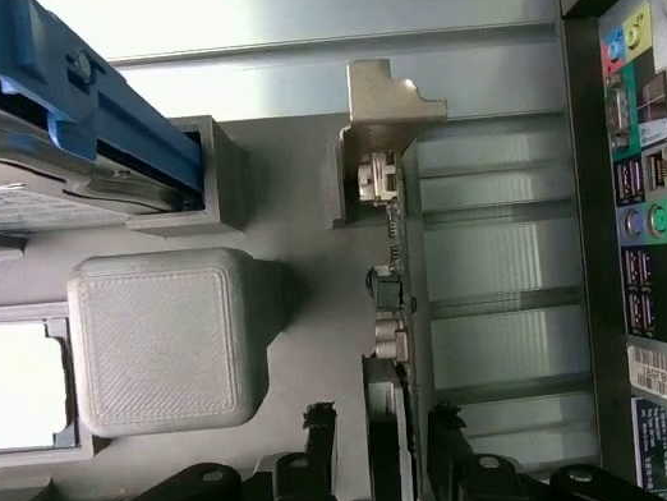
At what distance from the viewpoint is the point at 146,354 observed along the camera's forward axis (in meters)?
0.077

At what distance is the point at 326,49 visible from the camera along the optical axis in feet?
0.734

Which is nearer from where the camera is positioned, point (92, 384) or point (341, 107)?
point (92, 384)

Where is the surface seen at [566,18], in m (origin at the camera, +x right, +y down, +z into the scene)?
(0.097, -0.096, 0.209)

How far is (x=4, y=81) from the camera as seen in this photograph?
73mm

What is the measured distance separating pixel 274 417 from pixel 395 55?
0.545 ft

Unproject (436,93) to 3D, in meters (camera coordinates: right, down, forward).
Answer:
(0.045, -0.068, 0.222)

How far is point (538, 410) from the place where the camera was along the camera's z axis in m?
0.217

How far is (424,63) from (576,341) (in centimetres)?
14.0

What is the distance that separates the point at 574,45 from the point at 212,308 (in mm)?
200

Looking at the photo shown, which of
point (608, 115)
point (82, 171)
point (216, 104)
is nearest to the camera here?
point (82, 171)

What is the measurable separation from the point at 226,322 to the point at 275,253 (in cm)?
14.0

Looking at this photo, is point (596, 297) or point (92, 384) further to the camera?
point (596, 297)

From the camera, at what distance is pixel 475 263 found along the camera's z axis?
0.220m

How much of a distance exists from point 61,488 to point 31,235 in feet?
0.359

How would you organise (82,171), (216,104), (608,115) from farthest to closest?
(216,104) → (608,115) → (82,171)

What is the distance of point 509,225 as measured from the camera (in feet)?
0.720

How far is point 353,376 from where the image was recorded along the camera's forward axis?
8.48 inches

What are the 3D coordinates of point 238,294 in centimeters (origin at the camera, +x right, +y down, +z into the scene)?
(-1.5, 0.7, 7.8)

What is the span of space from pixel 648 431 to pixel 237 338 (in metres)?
0.205

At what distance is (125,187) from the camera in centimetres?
13.9

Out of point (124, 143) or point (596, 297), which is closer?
point (124, 143)

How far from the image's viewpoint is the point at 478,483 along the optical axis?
0.306ft
